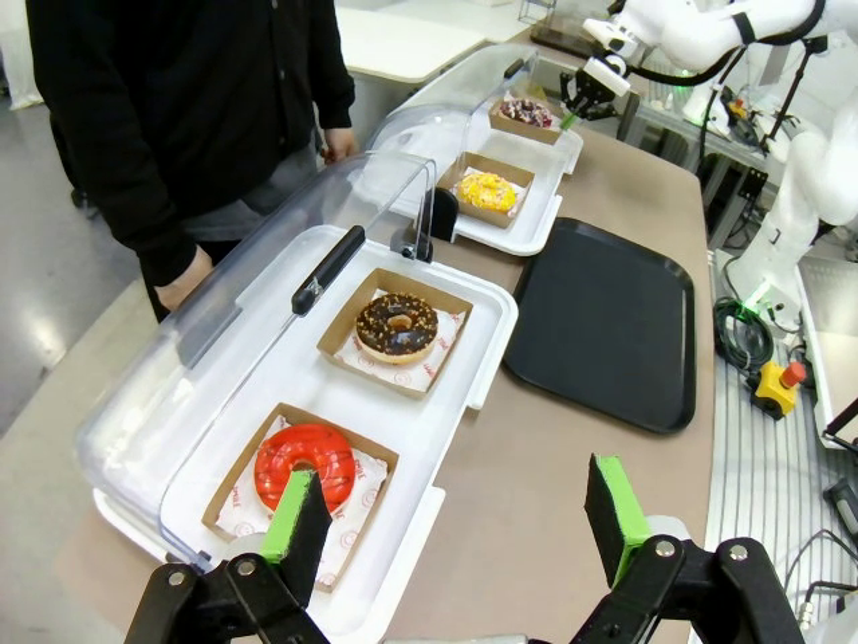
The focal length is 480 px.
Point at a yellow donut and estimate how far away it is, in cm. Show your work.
Position in the image: (489, 191)
Endpoints: (458, 185), (515, 195)
Size in the image = sqrt((515 - 458)^2 + (195 - 185)^2) = 58 px
True size: about 9.0 cm
Depth = focal length * true size / size in the image = 480 * 9.0 / 58 = 74.5 cm
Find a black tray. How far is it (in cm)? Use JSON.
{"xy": [603, 336], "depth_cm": 60.5}
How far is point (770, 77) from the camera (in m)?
1.258
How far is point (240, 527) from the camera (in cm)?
39.0
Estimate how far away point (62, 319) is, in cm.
136.0
